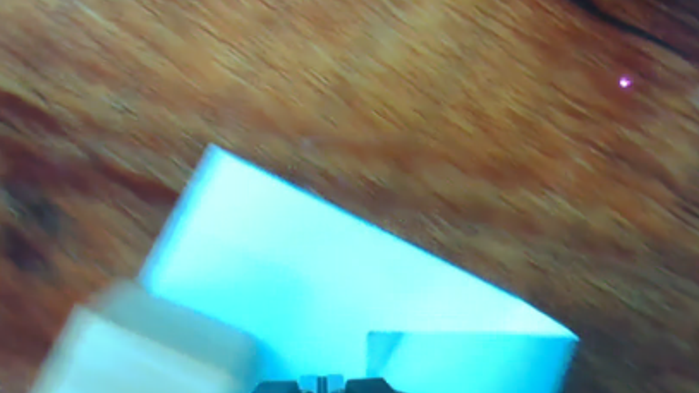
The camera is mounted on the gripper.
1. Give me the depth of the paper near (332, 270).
33.5 centimetres
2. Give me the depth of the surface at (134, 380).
27.7 centimetres
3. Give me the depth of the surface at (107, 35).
32.8 centimetres
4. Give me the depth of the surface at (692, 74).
33.5 centimetres
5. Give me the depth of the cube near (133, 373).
27.6 centimetres
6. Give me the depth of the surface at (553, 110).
33.5 centimetres
